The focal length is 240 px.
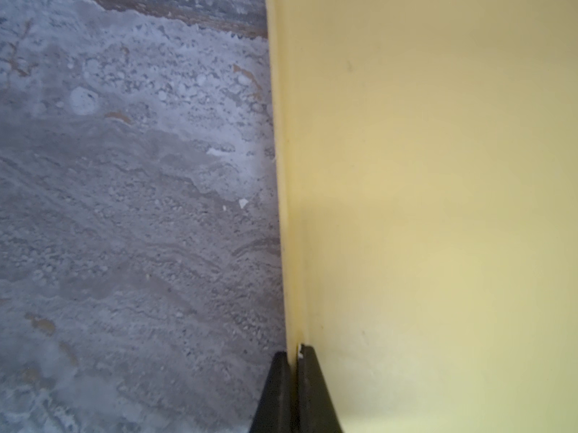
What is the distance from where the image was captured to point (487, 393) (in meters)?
0.093

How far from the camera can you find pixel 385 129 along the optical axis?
9.3 cm

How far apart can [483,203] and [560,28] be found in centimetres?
7.0

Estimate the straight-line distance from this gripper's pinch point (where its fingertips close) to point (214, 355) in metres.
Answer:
0.032

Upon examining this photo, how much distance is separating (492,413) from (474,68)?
12.8cm

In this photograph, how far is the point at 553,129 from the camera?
0.306 ft

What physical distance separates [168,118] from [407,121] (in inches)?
3.65

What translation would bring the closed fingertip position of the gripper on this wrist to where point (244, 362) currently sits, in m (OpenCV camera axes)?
(-0.020, 0.003, 0.003)

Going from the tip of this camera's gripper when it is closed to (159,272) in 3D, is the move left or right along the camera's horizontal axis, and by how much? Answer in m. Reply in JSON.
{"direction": "left", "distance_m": 0.053}

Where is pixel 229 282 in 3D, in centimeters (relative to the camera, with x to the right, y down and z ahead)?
(-2.3, 2.5, 9.7)

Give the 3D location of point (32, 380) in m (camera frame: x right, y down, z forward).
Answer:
(-0.100, 0.060, 0.095)

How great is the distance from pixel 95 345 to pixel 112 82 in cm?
9.6

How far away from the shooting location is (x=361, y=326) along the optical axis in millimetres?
93

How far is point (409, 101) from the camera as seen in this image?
0.094 m

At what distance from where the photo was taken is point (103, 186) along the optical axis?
3.78 inches

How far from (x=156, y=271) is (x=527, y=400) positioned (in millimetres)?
156

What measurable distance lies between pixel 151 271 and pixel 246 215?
1.67 inches

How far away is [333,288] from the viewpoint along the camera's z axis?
9.3cm

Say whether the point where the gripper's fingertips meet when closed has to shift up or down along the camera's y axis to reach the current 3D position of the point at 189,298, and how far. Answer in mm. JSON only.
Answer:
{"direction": "up", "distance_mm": 22}

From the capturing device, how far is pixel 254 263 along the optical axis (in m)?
0.098

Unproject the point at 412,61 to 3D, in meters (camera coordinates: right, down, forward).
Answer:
(0.048, -0.056, 0.093)

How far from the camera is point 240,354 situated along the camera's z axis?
97 mm
